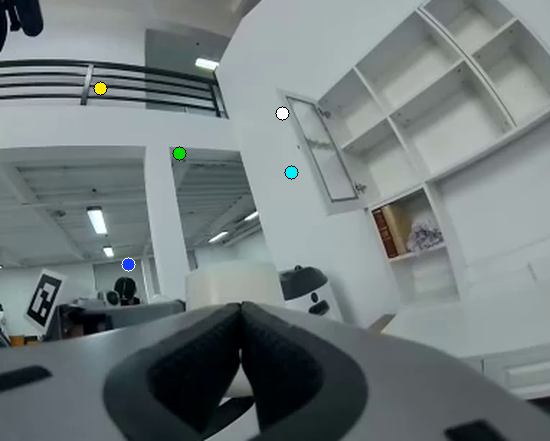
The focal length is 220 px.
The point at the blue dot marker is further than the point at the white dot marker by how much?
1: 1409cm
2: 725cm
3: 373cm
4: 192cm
3
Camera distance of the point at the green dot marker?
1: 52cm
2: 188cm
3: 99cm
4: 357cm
2
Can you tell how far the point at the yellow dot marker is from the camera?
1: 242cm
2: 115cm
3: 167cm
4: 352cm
3
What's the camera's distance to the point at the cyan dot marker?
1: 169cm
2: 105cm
1
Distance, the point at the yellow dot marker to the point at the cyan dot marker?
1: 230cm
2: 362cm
1
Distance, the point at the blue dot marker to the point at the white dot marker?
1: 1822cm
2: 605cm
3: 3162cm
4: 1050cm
2
